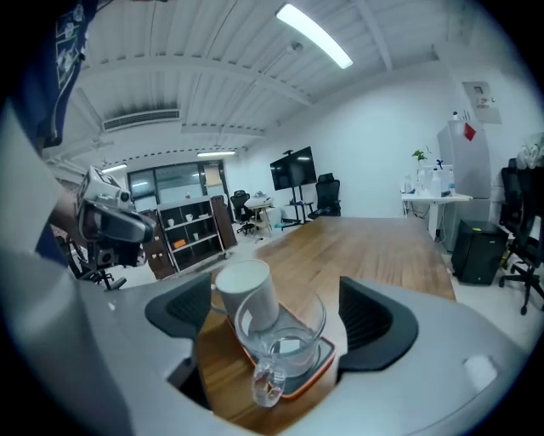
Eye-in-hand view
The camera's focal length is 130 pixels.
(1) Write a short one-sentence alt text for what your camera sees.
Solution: A gripper's wide-angle view of cups on a wooden table in a bright office.
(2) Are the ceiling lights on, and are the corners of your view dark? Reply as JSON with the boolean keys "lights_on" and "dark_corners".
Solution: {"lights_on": true, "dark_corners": true}
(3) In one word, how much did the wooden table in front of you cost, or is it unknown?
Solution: Unknown
(4) Say how far the spot at pixel (266, 257) is from the white cup near (246, 295). I need it in centimeters. Tell me briefly.
Solution: It's about 30.8 cm.
(5) what is distance of the white cup near (246, 295) to the camera
I need it in centimeters. Tell me briefly.
Solution: Depth: 14.4 cm.
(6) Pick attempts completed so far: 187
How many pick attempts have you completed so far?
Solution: 187 pick attempts
